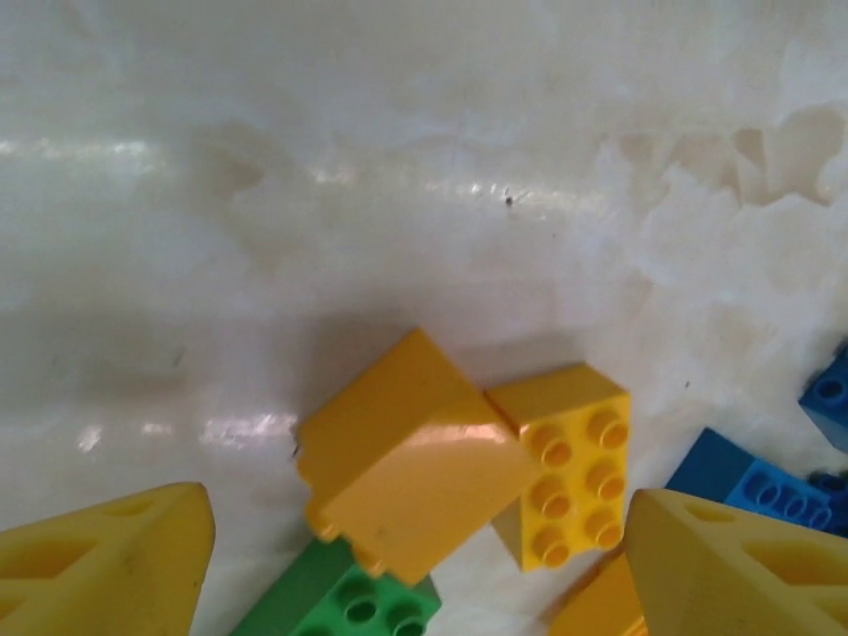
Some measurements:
nearest to tool tip (the yellow brick seen at (570, 414) vs the yellow lego seen at (411, 463)): the yellow lego
sideways and up-down fingertip shift to the green brick seen at (322, 596): left 22 mm / down 38 mm
